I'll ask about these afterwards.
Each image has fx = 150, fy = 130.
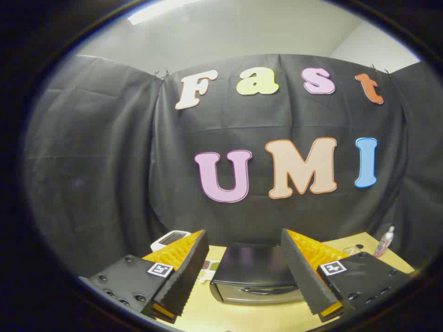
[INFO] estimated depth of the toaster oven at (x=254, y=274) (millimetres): 298
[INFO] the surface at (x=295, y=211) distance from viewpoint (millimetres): 639
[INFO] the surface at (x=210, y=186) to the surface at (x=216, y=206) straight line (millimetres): 126
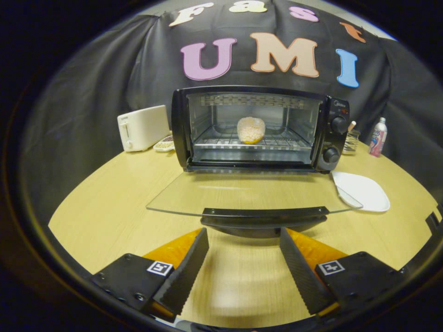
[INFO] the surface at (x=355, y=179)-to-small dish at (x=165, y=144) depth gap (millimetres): 252
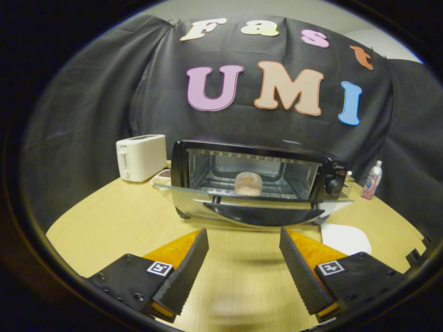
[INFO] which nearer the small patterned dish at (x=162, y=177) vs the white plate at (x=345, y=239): white plate
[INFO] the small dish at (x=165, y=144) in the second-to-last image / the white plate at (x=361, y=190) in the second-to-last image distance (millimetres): 584
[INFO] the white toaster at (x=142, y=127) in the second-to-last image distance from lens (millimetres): 461
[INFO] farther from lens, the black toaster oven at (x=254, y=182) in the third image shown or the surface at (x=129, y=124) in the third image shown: surface at (x=129, y=124) in the third image shown
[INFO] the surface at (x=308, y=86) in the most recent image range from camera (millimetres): 564
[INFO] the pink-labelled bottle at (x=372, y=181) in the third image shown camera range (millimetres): 388
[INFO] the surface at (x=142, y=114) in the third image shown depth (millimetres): 770
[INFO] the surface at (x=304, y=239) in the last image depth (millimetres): 102
